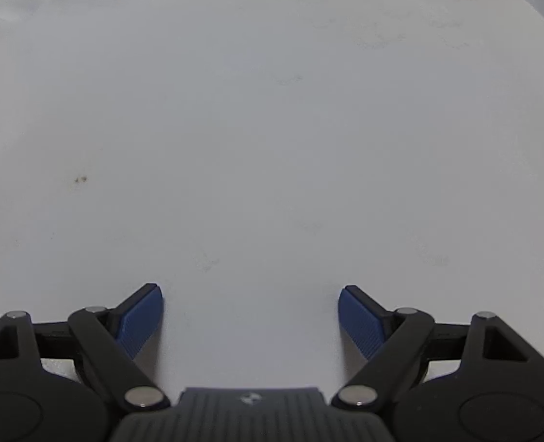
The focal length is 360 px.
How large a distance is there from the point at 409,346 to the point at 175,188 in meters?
0.144

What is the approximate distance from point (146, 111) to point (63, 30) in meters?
0.149

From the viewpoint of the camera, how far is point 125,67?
0.753 ft

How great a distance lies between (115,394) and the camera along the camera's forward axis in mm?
61

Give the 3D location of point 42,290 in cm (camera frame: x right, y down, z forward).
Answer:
(-11.8, 3.7, 15.8)

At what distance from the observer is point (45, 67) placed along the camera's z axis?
0.229m

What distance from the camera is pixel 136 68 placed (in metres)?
0.229

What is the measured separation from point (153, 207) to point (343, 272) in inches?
4.01

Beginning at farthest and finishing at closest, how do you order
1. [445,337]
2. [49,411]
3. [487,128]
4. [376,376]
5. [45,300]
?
[487,128], [45,300], [445,337], [376,376], [49,411]

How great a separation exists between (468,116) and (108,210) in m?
0.247

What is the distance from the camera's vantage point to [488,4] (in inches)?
13.41

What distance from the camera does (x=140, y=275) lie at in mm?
166

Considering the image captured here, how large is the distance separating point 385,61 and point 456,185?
0.374 ft

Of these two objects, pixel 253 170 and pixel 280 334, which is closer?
pixel 280 334

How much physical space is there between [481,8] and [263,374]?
0.452 m

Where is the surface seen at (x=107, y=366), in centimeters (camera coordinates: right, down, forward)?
(-3.6, 3.3, 7.0)

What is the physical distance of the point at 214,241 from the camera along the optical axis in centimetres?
17.6

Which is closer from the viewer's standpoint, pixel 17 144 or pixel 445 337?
pixel 445 337

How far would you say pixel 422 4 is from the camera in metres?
0.305

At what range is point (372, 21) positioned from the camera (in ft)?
0.900

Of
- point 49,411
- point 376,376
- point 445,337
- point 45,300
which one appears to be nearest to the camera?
point 49,411

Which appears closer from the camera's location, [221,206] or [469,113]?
[221,206]

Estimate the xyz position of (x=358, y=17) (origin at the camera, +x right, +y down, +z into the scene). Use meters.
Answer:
(0.078, -0.176, 0.275)
